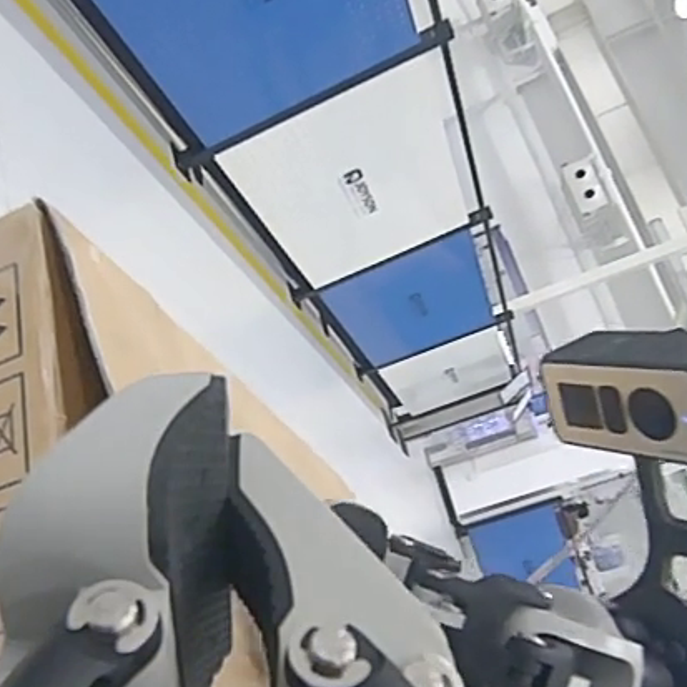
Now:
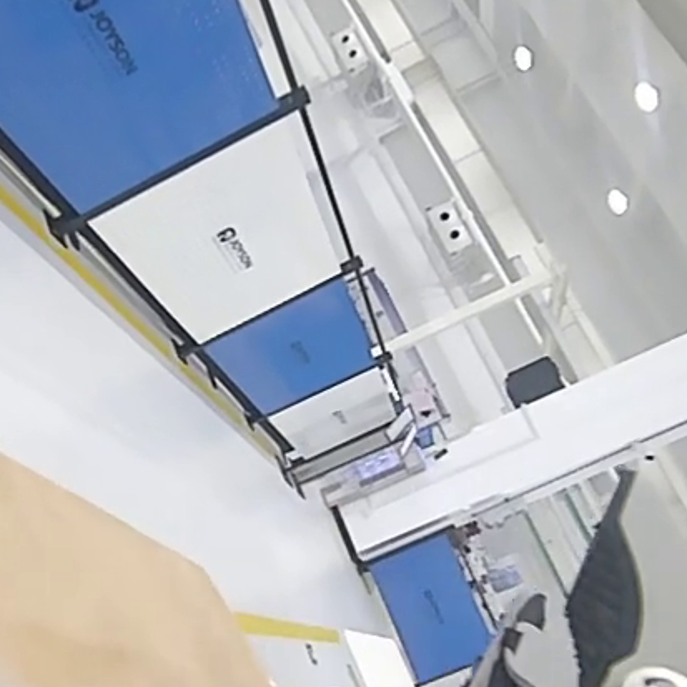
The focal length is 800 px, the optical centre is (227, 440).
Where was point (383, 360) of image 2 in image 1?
[502, 319]
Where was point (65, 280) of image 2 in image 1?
[187, 214]
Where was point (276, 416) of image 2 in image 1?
[387, 369]
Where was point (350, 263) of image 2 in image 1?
[478, 214]
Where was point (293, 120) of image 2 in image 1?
[434, 57]
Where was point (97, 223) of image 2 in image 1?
[222, 158]
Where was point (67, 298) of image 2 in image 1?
[187, 232]
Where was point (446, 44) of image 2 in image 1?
out of view
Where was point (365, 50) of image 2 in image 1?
out of view
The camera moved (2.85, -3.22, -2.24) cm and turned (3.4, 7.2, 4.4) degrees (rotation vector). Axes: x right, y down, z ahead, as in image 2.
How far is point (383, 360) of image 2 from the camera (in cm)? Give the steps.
In image 1: (502, 319)
Lens distortion: small
Corrected for the turn = (502, 319) rotated by (-3.4, -7.2, -4.4) degrees = (384, 354)
Shift in y = 354 - 360 = -6 px, too small to triangulate
Depth by eye: about 550.7 cm
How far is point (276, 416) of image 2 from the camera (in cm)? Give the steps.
In image 1: (387, 369)
Lens distortion: small
Corrected for the turn = (387, 369) rotated by (-3.4, -7.2, -4.4) degrees = (280, 409)
Shift in y = 409 - 416 = -7 px, too small to triangulate
Depth by eye: about 581.4 cm
